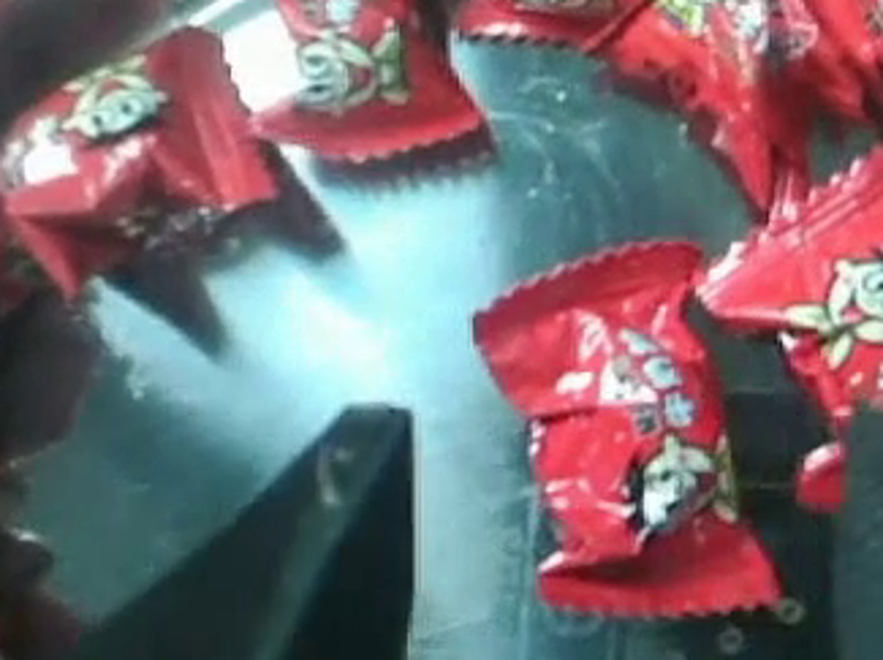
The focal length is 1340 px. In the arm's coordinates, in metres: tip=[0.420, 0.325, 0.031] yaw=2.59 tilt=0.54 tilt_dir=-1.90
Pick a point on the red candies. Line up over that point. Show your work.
Red candies: pixel (626, 422)
Going straight down, the gripper lands at: (665, 471)
Offset right in the picture ≈ -0.005 m
Offset up in the picture ≈ 0.005 m
Picture right, in the arm's axes = (cos(yaw), sin(yaw)) = (cos(2.59), sin(2.59)) = (-0.852, 0.524)
Picture up, in the arm's axes = (-sin(yaw), cos(yaw)) = (-0.524, -0.852)
Move = offset right × picture right + offset up × picture up = -0.005 × (-0.852, 0.524) + 0.005 × (-0.524, -0.852) = (0.002, -0.007) m
Target = tip + move = (0.420, 0.325) + (0.002, -0.007) = (0.422, 0.318) m
Length of the move = √(0.002² + (-0.007)²) = 0.007 m
Lined up to begin with (within 0.02 m)? 0.007 < 0.02, so yes
